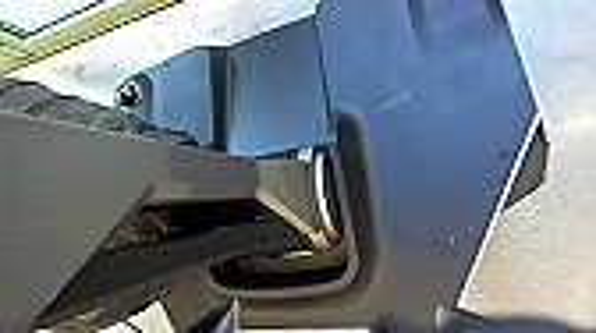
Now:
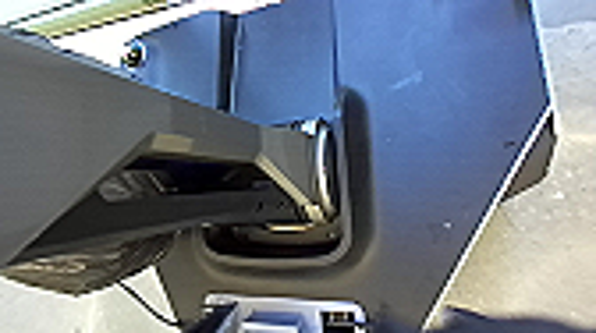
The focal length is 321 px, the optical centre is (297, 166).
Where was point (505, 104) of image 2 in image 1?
[494, 116]
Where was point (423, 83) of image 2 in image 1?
[413, 101]
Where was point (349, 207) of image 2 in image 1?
[352, 230]
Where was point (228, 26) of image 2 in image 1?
[218, 61]
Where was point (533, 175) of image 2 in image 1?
[530, 182]
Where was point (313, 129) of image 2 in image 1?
[310, 156]
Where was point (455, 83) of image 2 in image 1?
[444, 99]
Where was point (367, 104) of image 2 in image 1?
[359, 126]
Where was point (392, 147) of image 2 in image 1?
[388, 166]
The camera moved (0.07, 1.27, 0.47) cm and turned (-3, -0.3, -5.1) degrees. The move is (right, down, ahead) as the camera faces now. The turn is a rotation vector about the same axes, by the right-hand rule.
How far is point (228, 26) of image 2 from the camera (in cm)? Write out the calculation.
Match in image 1: (218, 61)
Lens distortion: small
Corrected for the turn = (218, 61) rotated by (3, 0.3, 5.1) degrees = (229, 35)
Parallax in y = 35 - 26 = 9 px, too small to triangulate
Depth ≈ 53.5 cm
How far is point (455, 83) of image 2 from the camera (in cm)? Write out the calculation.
Match in image 1: (444, 99)
Lens distortion: small
Corrected for the turn = (444, 99) rotated by (3, 0.3, 5.1) degrees = (454, 95)
Parallax in y = 95 - 83 = 12 px
Pixels from centre = 95 - 166 = -71 px
Depth = (focal length · move down - pixels from centre · move ahead) / parallax = (321 · 1.27 - (-71) · 0.47) / 12 = (407.67 - (-33.37)) / 12 = 441.04 / 12 = 36.8 cm
